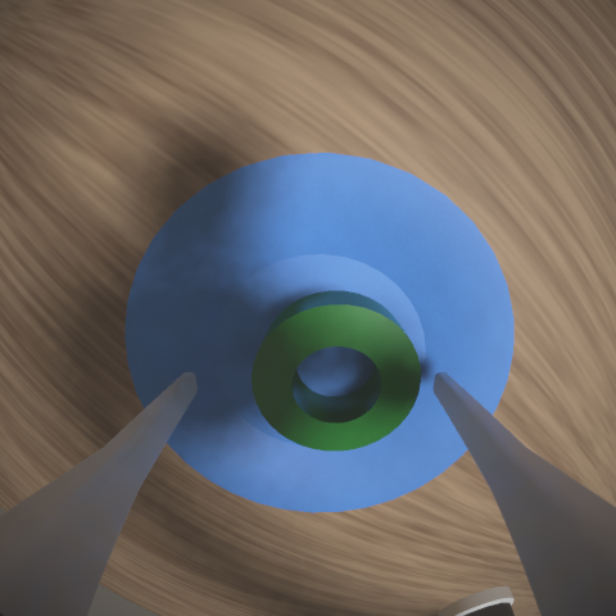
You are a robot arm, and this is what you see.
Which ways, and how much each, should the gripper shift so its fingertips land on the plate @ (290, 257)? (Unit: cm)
0.9 cm left; 4.7 cm up; 1.0 cm forward
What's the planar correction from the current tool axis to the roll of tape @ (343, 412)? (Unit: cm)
1.1 cm right; 1.2 cm down
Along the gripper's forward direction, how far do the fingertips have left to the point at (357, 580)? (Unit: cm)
around 2.2 cm
